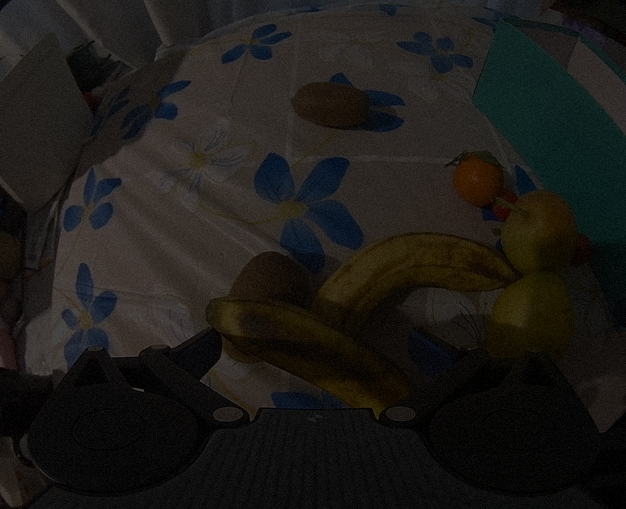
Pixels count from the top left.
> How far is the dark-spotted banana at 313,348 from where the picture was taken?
About 13.4 cm
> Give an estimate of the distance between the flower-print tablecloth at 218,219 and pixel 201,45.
About 33.1 cm
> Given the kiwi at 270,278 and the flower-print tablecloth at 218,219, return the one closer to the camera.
The kiwi
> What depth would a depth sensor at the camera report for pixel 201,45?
About 33.6 cm
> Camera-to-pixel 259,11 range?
About 36.6 cm
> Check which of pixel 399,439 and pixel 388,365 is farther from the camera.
Pixel 388,365
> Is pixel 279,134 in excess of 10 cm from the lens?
Yes
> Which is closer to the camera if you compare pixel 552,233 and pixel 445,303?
Pixel 552,233
